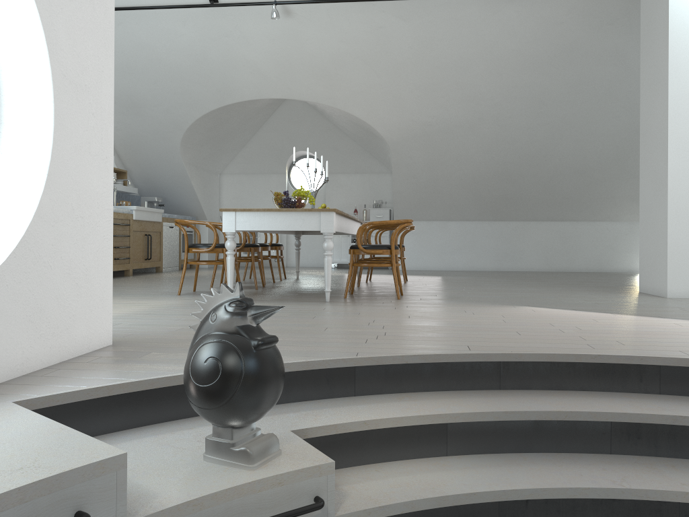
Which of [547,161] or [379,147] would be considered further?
[379,147]

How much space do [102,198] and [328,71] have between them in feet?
19.9

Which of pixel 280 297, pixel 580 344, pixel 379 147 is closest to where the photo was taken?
pixel 580 344

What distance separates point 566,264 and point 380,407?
910 centimetres

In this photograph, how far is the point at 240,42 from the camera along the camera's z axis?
8165mm

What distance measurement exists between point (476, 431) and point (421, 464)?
280 mm

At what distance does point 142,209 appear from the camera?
29.1 feet

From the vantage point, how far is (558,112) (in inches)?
345

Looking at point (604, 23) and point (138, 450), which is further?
point (604, 23)

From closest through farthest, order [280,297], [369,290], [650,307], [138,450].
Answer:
[138,450]
[650,307]
[280,297]
[369,290]

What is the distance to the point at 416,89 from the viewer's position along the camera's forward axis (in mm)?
8600

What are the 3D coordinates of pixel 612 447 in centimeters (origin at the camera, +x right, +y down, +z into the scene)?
(110, 85, 245)

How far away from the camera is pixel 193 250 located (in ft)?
18.4

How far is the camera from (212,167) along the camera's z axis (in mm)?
11450

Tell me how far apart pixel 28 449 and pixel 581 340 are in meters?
2.65

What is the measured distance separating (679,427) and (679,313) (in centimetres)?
236

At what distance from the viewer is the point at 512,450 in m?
2.45

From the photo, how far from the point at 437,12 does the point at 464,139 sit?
2.28 m

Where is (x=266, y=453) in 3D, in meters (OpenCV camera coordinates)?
(-0.25, 0.67, 1.87)

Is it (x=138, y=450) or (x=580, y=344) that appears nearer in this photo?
(x=138, y=450)

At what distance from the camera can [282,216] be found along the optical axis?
5113mm

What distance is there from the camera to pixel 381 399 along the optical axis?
2.62m

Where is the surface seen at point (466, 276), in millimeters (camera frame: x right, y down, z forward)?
(1870, 547, 9131)
